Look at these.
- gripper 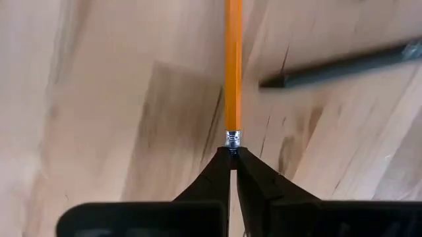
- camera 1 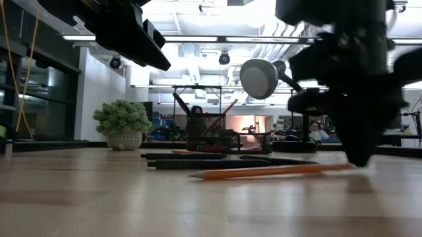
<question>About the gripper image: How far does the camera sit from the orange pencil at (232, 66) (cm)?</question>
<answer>9.9cm</answer>
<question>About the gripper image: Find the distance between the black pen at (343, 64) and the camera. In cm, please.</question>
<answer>9.6cm</answer>
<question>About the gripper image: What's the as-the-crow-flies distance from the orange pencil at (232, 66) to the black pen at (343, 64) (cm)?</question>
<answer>5.0cm</answer>
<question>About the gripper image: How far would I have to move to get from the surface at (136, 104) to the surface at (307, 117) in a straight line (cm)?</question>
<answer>8.6cm</answer>
